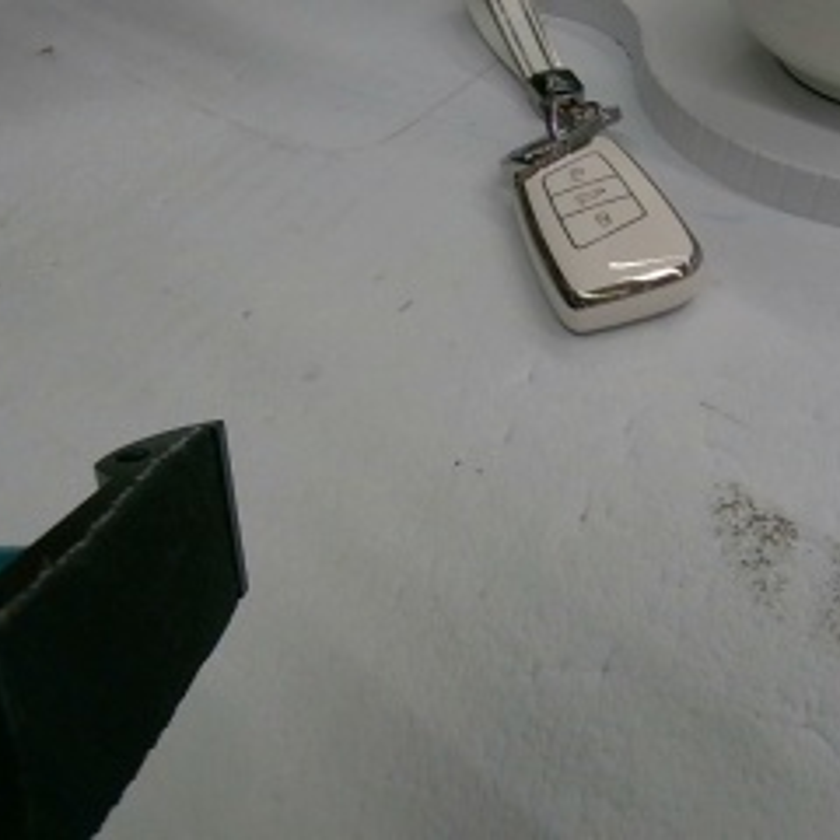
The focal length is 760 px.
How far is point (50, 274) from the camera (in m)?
0.223
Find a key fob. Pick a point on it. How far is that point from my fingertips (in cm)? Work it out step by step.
Where the fingertips would meet: at (577, 463), depth ≈ 11.2 cm
Key fob: at (614, 246), depth ≈ 19.6 cm
Forward = object depth - fingertip depth = 19.6 - 11.2 = 8.4 cm
Right of the fingertips ≈ 1.6 cm
Down from the fingertips ≈ -5.1 cm
Distance = sqrt(forward^2 + right^2 + down^2) = sqrt(8.4^2 + 1.6^2 + (-5.1)^2) = 10.0 cm
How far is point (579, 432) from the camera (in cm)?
18.0
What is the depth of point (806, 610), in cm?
15.2
